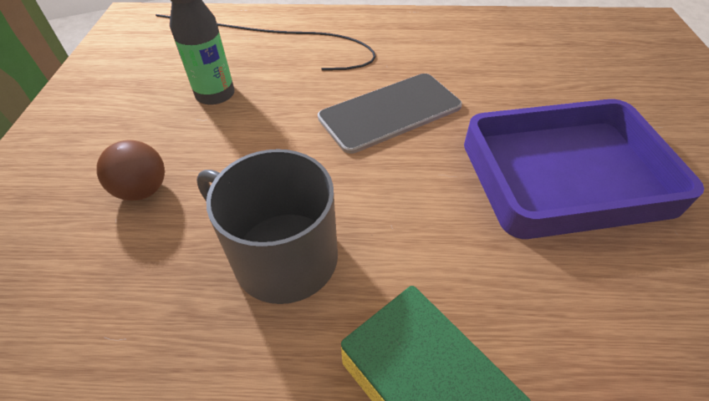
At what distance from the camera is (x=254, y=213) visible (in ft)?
1.232

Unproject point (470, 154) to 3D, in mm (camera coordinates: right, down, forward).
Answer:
(120, -47, 442)

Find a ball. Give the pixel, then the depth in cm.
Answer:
(130, 170), 37.3 cm

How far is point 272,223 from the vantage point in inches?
15.30

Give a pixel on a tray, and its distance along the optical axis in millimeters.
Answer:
(577, 169), 431 millimeters

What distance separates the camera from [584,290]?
34.9 centimetres

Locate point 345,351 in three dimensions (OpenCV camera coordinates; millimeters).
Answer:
(-6, 99, 279)

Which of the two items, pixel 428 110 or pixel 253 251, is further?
pixel 428 110

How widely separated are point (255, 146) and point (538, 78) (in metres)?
0.360

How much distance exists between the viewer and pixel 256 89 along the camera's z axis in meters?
0.523

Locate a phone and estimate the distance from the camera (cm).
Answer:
[388,112], 48.1 cm

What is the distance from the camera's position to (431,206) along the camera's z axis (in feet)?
1.329

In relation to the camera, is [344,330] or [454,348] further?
[344,330]

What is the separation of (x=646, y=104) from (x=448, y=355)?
419mm

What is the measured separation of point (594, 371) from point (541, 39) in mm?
458

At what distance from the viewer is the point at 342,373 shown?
1.010 ft

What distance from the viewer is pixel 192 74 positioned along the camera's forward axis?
1.559 feet

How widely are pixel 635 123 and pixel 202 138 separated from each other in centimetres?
45.9

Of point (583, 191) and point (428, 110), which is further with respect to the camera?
point (428, 110)

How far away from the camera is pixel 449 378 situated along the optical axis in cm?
26.7
